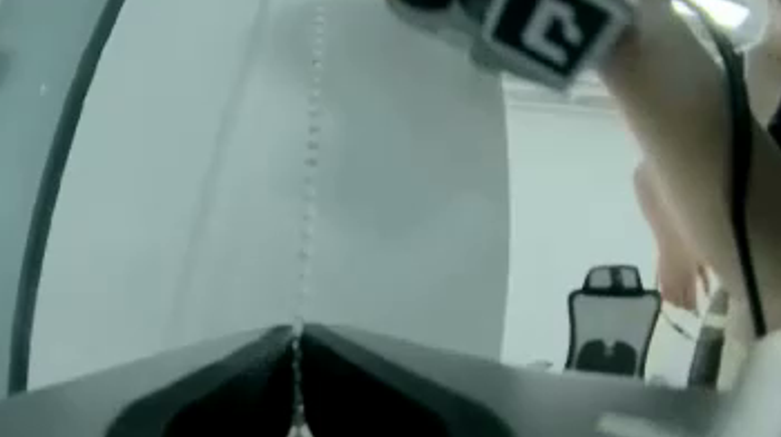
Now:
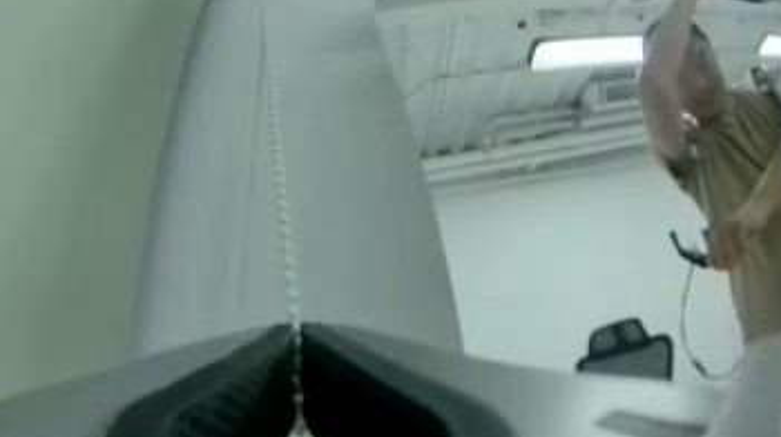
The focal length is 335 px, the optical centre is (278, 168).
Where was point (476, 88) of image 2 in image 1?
out of view
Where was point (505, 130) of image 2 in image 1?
hidden
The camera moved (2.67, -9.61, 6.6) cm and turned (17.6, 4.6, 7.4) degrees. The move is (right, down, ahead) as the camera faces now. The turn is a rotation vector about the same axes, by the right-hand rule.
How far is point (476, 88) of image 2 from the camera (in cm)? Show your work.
Match in image 1: out of view, so can't triangulate
Depth by eye ≈ 193.1 cm
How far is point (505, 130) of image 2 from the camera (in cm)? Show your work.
Match in image 1: hidden, so can't triangulate
Depth by eye ≈ 214.4 cm
